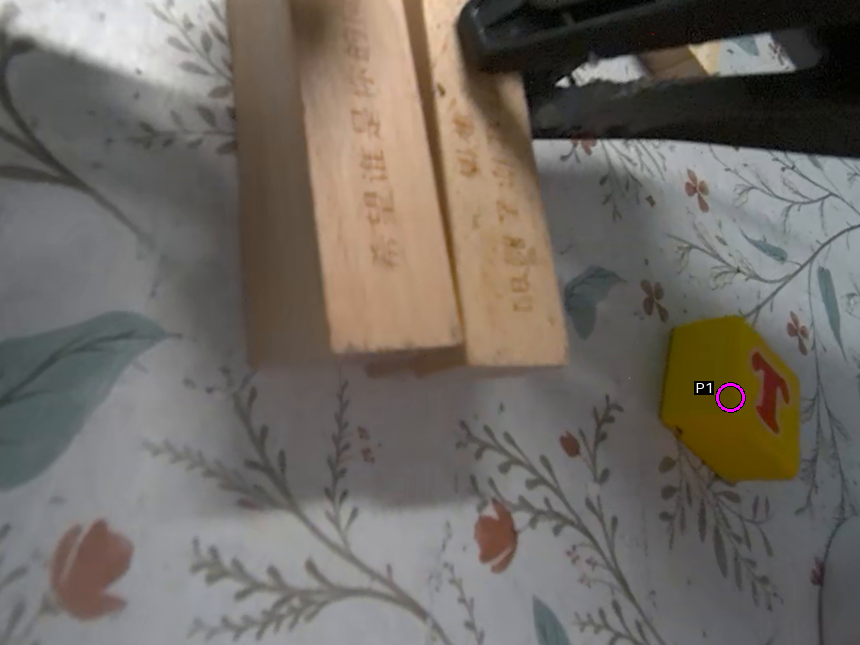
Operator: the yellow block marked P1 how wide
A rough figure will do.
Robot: About 4 cm.
